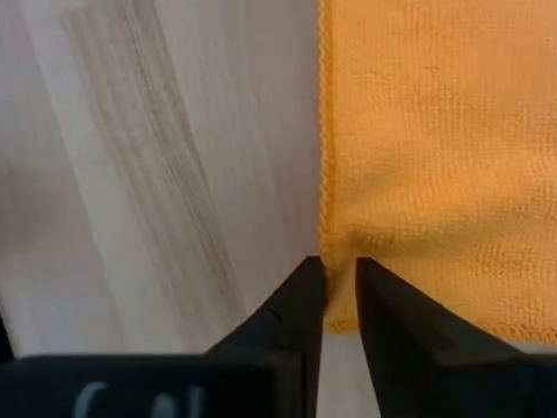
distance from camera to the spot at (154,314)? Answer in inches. 5.5 in
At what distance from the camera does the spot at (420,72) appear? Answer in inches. 4.5 in
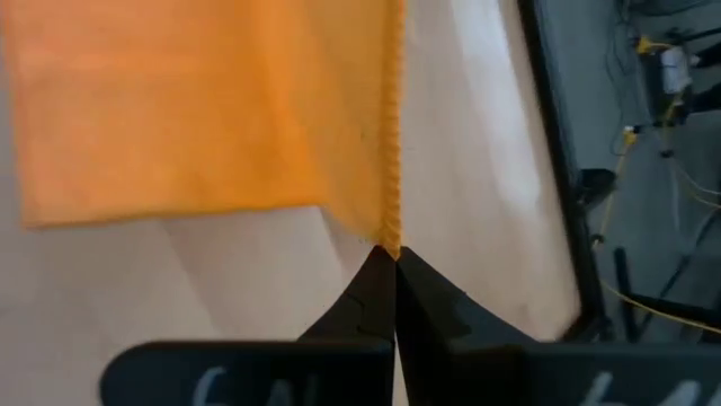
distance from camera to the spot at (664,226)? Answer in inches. 99.3 in
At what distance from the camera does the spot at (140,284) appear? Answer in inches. 7.8 in
